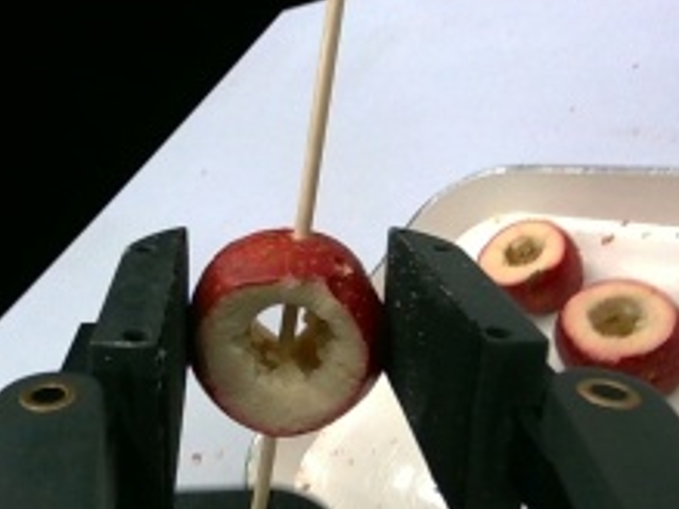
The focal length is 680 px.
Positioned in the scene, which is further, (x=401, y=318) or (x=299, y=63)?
(x=299, y=63)

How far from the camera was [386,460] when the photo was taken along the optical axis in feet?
0.699

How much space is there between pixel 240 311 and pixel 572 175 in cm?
17.9

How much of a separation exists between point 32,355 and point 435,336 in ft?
1.256

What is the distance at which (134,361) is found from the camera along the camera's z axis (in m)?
0.069

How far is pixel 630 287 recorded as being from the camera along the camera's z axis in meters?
0.188

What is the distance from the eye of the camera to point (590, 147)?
26.8cm

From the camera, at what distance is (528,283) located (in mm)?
210

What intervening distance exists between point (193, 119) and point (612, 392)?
0.512 meters

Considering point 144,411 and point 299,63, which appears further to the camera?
point 299,63

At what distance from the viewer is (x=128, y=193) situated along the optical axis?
1.671 ft

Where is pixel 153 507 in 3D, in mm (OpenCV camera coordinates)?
(-20, 28, 71)

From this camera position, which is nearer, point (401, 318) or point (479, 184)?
point (401, 318)

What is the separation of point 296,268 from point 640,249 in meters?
0.166

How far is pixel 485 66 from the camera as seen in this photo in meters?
0.352

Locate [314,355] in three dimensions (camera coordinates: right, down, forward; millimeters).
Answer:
(-3, 13, 88)

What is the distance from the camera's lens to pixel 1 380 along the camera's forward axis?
15.78 inches

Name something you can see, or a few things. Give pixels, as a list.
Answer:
- skewer (327, 69)
- cored red fruit (286, 330)
